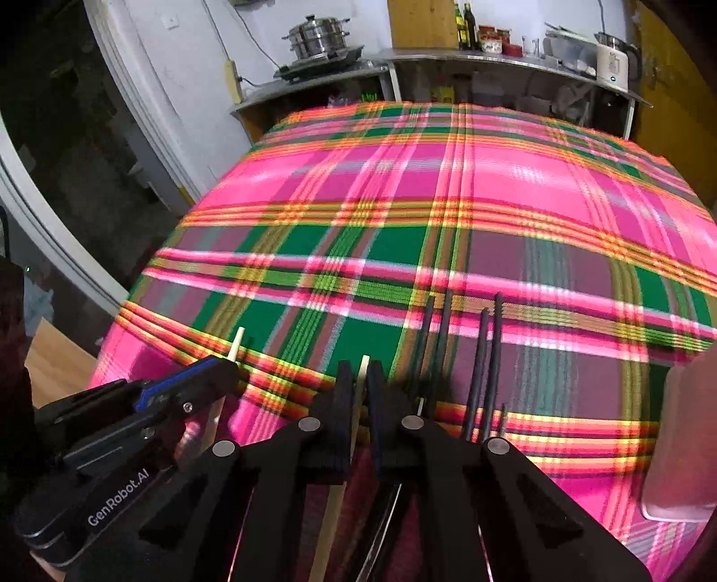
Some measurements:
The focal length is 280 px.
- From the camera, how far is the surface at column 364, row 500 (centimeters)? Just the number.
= 10.3
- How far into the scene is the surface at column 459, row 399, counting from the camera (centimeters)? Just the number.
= 12.0
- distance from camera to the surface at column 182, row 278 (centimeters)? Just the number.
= 22.7
